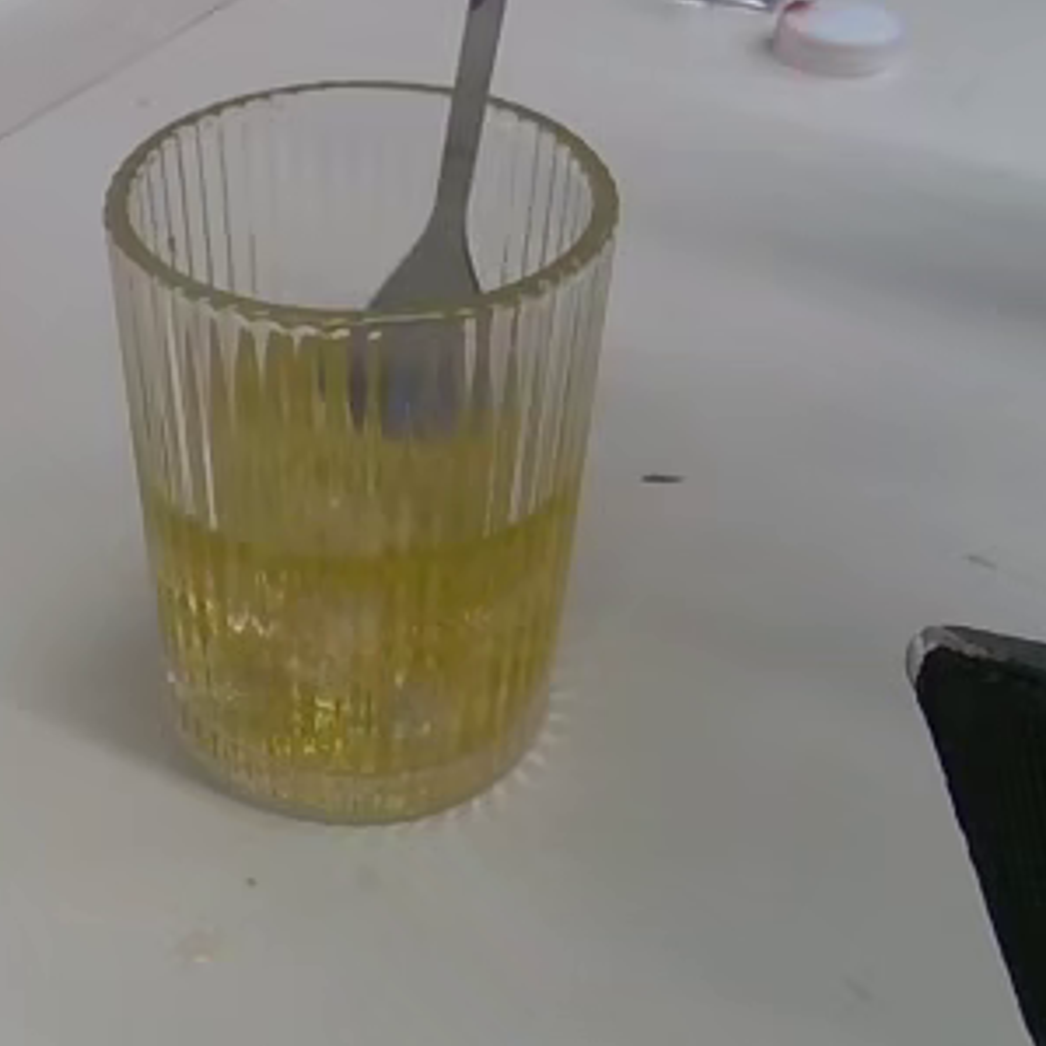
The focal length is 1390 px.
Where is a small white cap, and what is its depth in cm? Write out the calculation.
Location: (827, 36)
Edges: (774, 38), (904, 38)
Apparent size = 904 - 774 = 130 px
True size ~ 3.9 cm
Depth = focal length * true size / apparent size = 1390 * 3.9 / 130 = 41.7 cm
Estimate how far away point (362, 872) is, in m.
0.21
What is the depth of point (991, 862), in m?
0.09
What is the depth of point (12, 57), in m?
0.45
